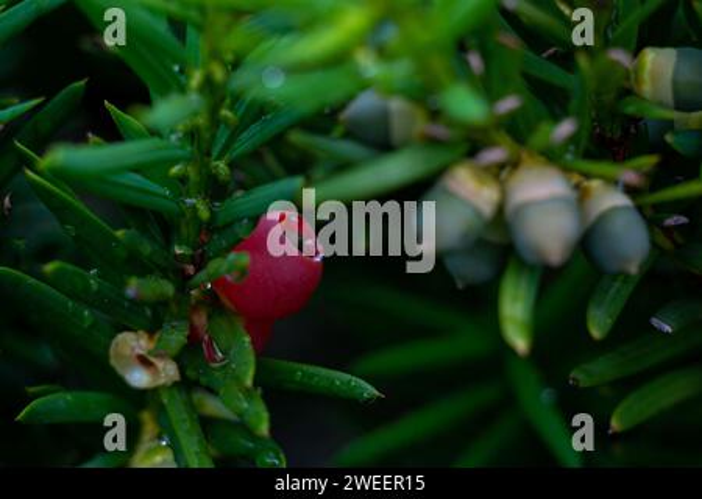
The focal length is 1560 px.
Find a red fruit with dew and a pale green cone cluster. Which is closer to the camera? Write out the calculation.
Red fruit with dew: pixel (273, 273), depth ~ 15.1 cm
Pale green cone cluster: pixel (532, 220), depth ~ 12.9 cm
Compare the depths: 12.9 < 15.1
Closer: pale green cone cluster
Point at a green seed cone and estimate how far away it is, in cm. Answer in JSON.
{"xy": [542, 214], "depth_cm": 12.9}
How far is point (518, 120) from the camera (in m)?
0.140
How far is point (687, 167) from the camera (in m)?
0.161
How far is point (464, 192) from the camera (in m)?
0.130
